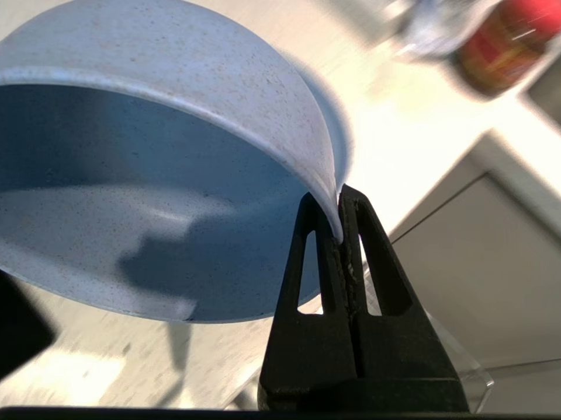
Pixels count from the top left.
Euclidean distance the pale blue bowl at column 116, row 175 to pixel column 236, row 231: 0.062 meters
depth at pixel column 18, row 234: 0.156 meters
